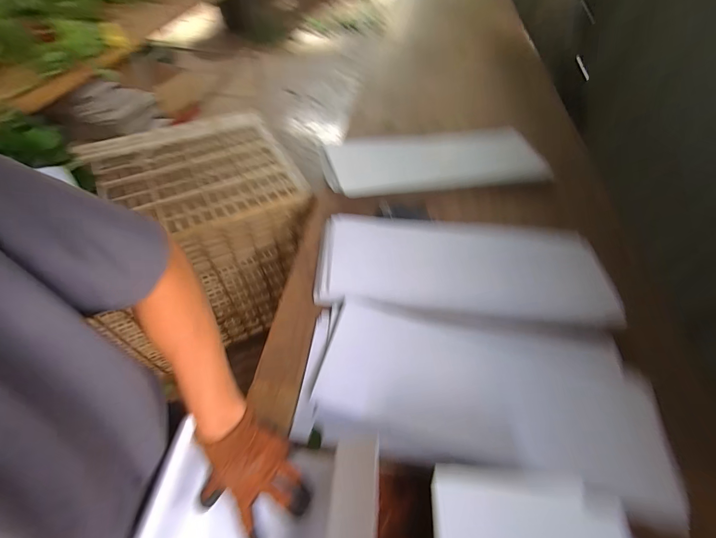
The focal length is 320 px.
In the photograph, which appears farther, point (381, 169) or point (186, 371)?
point (381, 169)

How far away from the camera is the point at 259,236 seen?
39.33 inches

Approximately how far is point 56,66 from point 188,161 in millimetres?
985

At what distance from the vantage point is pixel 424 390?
0.581 meters

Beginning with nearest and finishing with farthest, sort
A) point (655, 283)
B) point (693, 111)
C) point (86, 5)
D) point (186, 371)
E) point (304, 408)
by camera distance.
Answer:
point (186, 371) < point (304, 408) < point (655, 283) < point (693, 111) < point (86, 5)

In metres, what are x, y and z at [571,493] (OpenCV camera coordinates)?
(0.252, 0.265, 0.375)

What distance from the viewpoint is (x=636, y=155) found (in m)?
1.073

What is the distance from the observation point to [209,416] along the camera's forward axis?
0.368 m

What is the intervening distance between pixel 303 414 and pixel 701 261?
1.049 metres

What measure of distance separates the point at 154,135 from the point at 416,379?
1201mm

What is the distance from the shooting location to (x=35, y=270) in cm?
20.7

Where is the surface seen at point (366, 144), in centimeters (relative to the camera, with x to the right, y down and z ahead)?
(2.8, -39.3, 100.6)

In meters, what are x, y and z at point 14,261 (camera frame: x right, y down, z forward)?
(-0.212, -0.005, 0.196)

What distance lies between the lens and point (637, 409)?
601 mm

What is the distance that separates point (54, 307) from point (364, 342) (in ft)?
1.553

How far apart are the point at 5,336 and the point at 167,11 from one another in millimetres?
2803

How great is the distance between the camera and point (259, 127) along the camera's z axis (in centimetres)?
115.3

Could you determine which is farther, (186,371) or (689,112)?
(689,112)

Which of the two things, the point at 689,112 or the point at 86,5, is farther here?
the point at 86,5

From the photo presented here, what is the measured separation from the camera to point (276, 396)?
55.3 cm

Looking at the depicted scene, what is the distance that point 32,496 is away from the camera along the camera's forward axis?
19.3 cm

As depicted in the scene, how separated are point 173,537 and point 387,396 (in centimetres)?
34.6

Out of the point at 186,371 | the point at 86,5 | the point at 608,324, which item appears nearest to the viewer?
the point at 186,371
